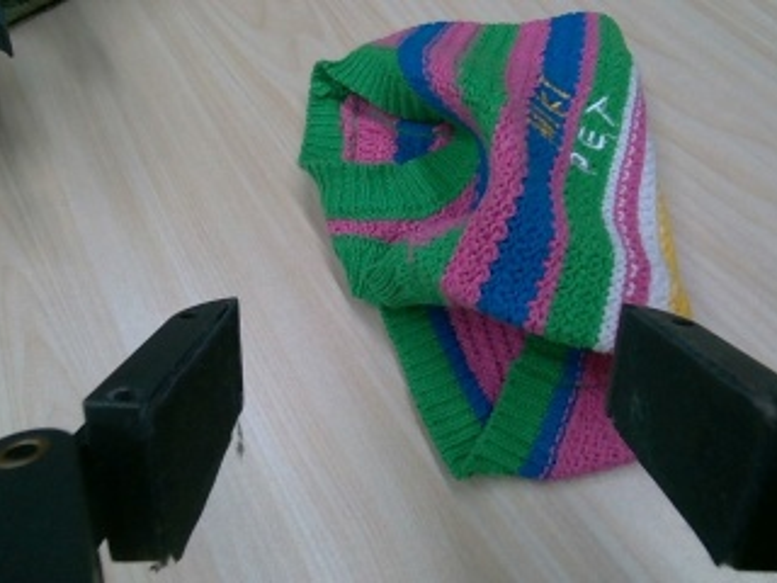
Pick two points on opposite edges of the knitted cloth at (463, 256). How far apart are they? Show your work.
Physical size ≈ 11.0 cm
Edge pixels: (349, 281), (663, 215)
Size in the image = √((663 − 349)² + (281 − 215)²) = 321 px
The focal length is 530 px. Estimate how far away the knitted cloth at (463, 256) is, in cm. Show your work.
Distance from the camera = focal length × physical size / size in the image = 530 × 11.0 / 321 = 18.2 cm
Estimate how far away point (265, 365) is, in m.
0.208
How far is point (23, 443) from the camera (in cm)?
6.3
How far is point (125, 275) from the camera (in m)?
0.236
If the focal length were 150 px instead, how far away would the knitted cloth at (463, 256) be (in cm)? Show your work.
Distance from the camera = focal length × physical size / size in the image = 150 × 11.0 / 321 = 5.1 cm
